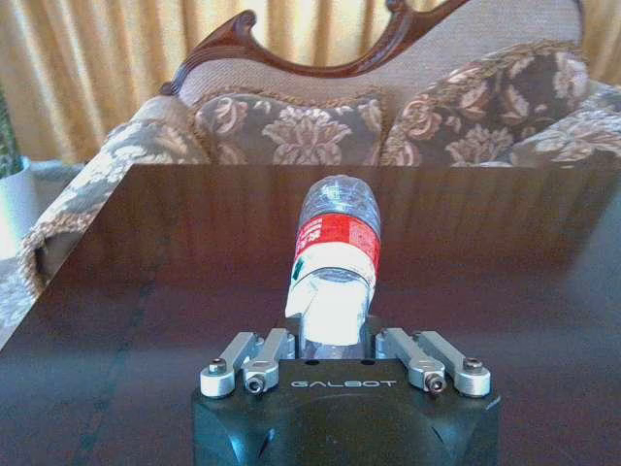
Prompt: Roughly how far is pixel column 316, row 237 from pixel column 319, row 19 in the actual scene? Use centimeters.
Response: around 197.9 cm

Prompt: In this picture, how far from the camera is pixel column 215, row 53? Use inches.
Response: around 56.7 in

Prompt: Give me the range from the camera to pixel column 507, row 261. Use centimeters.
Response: around 34.1 cm

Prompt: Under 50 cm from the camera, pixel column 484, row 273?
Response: yes

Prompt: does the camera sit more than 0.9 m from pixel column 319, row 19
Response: yes

